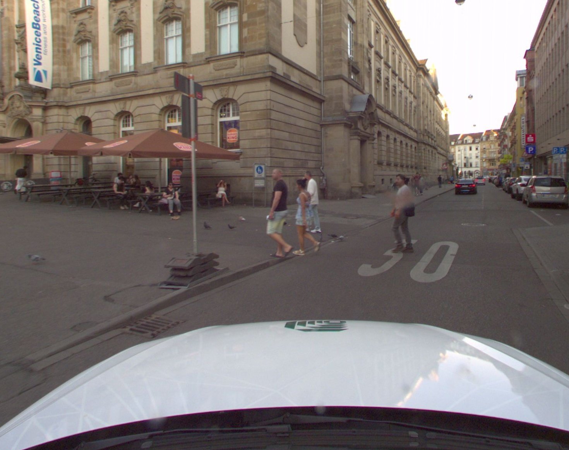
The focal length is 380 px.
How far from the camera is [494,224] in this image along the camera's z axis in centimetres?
1178

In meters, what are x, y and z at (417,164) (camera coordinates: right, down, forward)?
(19.09, -8.56, 51.61)

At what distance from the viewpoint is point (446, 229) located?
11.0 metres

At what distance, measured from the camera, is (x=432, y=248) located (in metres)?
8.10

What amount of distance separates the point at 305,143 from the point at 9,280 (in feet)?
56.7

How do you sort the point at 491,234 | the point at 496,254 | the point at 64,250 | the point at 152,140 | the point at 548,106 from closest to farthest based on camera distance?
the point at 496,254 < the point at 64,250 < the point at 491,234 < the point at 152,140 < the point at 548,106

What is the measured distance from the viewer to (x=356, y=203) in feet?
67.9

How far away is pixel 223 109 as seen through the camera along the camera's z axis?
19774mm

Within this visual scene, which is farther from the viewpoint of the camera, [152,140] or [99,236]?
[152,140]

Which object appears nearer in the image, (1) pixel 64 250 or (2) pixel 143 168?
(1) pixel 64 250

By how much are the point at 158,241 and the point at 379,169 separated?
27.3m

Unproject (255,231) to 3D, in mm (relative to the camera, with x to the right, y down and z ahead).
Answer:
(-787, 159, 10966)

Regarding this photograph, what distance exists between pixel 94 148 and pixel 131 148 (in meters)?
2.86

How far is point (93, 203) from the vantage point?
704 inches

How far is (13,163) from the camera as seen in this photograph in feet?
91.0

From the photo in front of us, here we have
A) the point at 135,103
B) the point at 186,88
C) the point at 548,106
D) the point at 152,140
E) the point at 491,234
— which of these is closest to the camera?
the point at 186,88

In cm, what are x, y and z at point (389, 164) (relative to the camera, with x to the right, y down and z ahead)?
(1061, -602, 3647)

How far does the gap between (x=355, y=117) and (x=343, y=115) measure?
1.08 metres

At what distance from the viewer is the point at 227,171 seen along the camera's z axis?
63.6 ft

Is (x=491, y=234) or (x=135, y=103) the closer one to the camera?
(x=491, y=234)

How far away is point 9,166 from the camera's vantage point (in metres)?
27.6

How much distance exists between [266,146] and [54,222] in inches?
368

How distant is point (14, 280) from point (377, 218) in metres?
11.6
